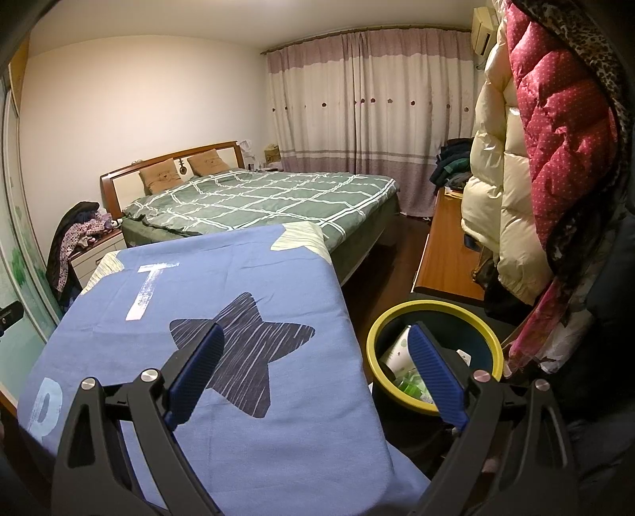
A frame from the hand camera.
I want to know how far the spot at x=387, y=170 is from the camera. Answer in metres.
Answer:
2.8
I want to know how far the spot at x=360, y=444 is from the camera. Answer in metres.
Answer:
0.2
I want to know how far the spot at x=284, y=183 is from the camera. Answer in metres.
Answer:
2.1
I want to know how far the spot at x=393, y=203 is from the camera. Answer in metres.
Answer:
2.0
